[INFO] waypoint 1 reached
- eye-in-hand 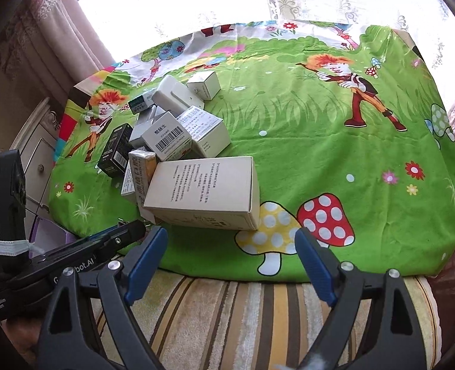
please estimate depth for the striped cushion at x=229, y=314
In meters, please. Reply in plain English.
The depth is 0.115 m.

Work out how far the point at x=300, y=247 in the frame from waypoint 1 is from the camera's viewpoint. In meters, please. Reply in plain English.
About 0.099 m.

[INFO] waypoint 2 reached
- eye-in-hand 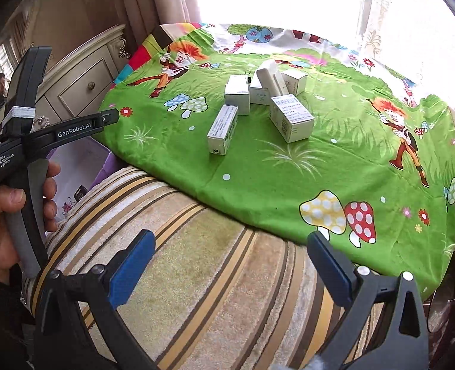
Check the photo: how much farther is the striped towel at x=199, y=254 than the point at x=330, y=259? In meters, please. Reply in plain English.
The striped towel at x=199, y=254 sits 0.071 m further back.

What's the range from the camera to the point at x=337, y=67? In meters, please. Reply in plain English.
Depth: 0.382 m.

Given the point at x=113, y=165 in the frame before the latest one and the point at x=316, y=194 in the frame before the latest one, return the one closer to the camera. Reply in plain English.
The point at x=316, y=194 in the frame before the latest one.

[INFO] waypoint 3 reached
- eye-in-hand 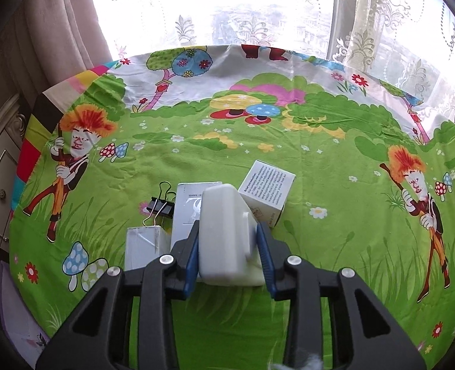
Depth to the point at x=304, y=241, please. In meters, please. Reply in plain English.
Looks like 0.160 m.

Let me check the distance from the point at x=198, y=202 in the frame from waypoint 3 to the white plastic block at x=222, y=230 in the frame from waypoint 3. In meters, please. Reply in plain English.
Approximately 0.060 m.

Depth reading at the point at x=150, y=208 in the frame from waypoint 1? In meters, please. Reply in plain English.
Somewhere near 0.152 m.

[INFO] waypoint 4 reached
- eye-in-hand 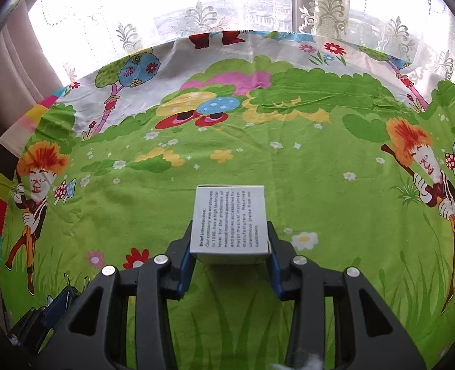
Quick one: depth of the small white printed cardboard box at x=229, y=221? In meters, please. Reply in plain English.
The small white printed cardboard box at x=229, y=221 sits about 0.094 m away.

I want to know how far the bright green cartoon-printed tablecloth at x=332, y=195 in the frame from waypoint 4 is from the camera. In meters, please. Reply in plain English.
The camera is 0.133 m from the bright green cartoon-printed tablecloth at x=332, y=195 in the frame from waypoint 4.

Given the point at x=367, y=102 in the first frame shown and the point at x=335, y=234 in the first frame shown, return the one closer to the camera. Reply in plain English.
That would be the point at x=335, y=234 in the first frame shown.

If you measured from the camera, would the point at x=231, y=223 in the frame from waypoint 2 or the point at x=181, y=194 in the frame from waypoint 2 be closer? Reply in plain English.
Pretty sure it's the point at x=231, y=223 in the frame from waypoint 2.

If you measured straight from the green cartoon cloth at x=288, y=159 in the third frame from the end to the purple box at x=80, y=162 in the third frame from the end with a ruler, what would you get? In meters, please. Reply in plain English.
0.593 m

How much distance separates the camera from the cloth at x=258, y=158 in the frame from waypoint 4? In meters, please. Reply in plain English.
Close to 0.164 m.

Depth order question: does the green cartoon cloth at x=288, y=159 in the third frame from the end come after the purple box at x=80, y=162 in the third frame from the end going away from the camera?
nope

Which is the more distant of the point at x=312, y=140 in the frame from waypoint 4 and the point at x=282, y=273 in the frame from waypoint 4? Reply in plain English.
The point at x=312, y=140 in the frame from waypoint 4 is farther.

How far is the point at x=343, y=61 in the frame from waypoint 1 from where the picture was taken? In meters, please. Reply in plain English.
0.275 m from the camera.

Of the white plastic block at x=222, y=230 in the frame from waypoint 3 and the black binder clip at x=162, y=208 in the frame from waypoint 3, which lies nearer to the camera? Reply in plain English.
The white plastic block is closer.

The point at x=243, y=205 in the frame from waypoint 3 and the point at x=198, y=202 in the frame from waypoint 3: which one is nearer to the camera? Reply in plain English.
The closer one is the point at x=243, y=205 in the frame from waypoint 3.

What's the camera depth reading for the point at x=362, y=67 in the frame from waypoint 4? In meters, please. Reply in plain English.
I'd say 0.213 m.

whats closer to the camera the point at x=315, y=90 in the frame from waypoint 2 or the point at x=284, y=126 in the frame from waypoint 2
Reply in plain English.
the point at x=284, y=126 in the frame from waypoint 2

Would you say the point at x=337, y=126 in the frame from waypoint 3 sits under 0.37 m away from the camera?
yep

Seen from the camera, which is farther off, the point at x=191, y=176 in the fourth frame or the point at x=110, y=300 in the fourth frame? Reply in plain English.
The point at x=191, y=176 in the fourth frame is the farther one.

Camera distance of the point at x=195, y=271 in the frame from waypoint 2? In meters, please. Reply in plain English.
Depth: 0.135 m.

